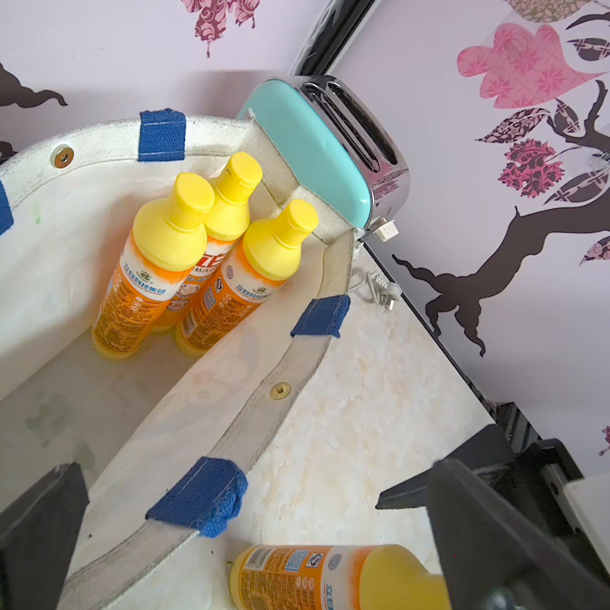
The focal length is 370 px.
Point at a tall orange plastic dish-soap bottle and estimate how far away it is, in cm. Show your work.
Pixel: (262, 263)
Edge pixels: (224, 259), (270, 295)
Span in pixels = √((270 − 224)² + (295 − 259)²) = 58 px
Physical span ≈ 5.0 cm
Distance = focal length × physical span / span in pixels = 370 × 5.0 / 58 = 31.9 cm
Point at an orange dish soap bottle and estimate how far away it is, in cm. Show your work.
Pixel: (169, 239)
Edge pixels: (121, 254), (184, 279)
Span in pixels = √((184 − 121)² + (279 − 254)²) = 68 px
Physical span ≈ 5.1 cm
Distance = focal length × physical span / span in pixels = 370 × 5.1 / 68 = 27.7 cm
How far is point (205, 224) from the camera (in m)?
0.295
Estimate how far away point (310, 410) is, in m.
0.502
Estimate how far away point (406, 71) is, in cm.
68.8
